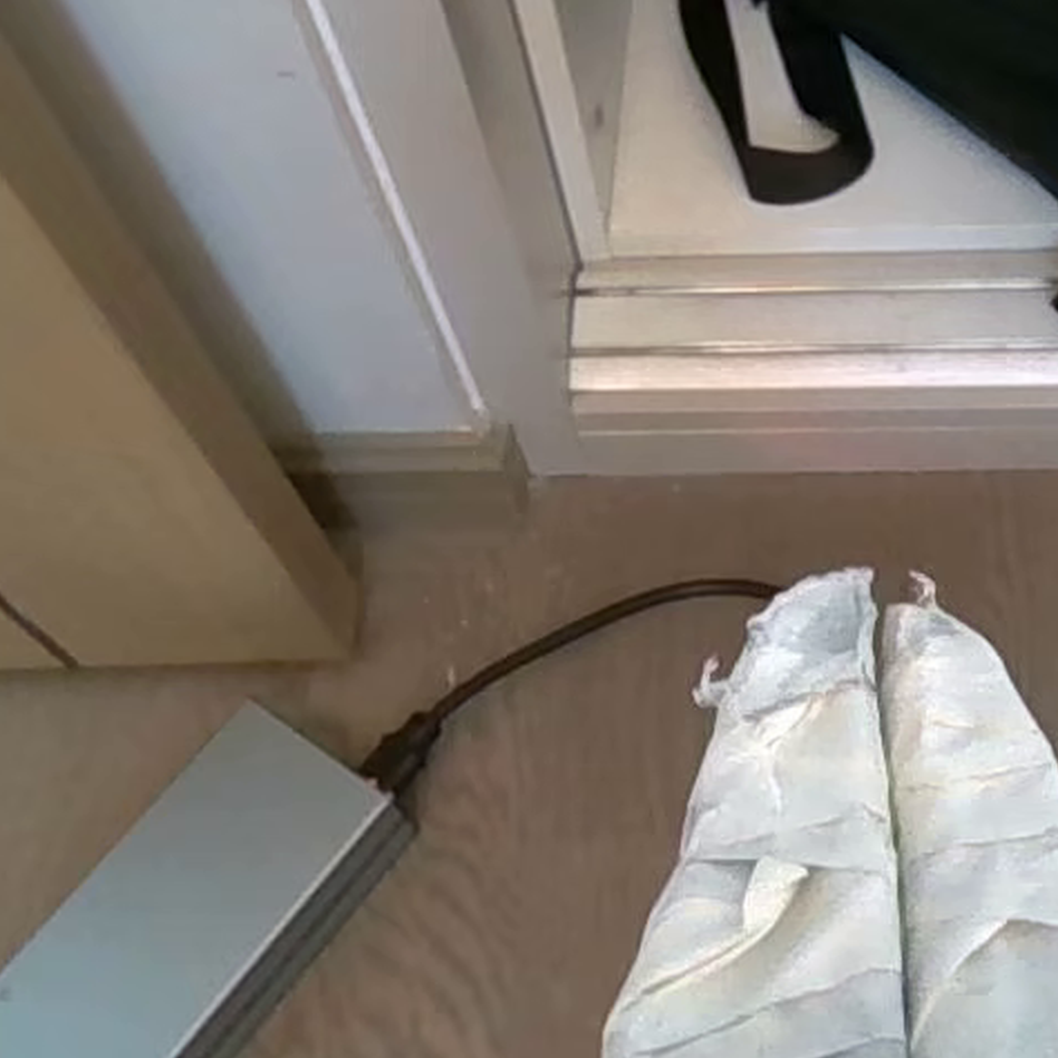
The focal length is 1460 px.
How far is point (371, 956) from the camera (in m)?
0.761
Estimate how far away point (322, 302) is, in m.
0.704
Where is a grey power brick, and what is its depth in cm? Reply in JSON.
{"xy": [184, 931], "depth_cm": 71.6}
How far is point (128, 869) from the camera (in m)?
0.736
